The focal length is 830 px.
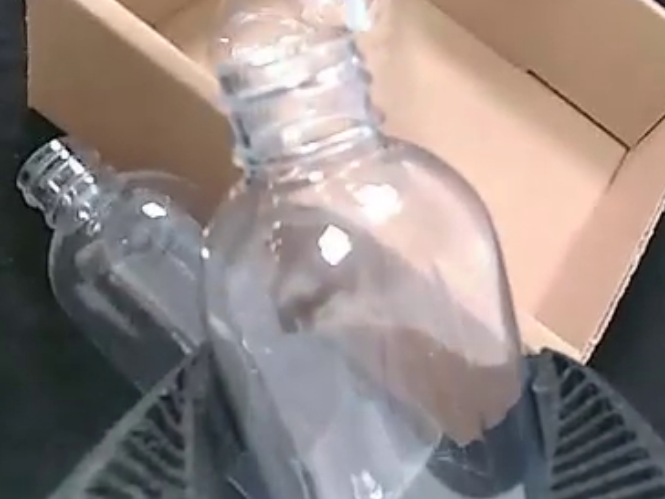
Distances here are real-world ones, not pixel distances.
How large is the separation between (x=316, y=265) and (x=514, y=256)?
0.501 ft

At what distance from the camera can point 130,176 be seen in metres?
0.203

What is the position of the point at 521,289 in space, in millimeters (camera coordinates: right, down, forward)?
(57, 12, 247)

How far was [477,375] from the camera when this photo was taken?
0.375ft

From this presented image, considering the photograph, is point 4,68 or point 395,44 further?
point 395,44

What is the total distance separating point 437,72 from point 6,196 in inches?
5.63

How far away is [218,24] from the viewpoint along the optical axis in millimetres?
254

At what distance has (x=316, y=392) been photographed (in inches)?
4.49

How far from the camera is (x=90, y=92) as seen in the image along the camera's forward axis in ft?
0.683

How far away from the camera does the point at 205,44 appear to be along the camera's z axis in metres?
0.254

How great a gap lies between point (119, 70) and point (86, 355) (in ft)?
0.220

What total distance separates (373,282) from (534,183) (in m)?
0.174

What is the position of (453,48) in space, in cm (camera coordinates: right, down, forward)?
(4.3, -7.1, 28.9)

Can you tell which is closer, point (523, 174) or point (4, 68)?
point (4, 68)

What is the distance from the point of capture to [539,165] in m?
0.275

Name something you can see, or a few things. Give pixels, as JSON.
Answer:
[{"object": "clear open bottle", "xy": [366, 328]}]

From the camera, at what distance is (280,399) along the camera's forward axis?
0.116 m

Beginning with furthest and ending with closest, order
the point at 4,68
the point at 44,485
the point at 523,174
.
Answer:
1. the point at 523,174
2. the point at 4,68
3. the point at 44,485
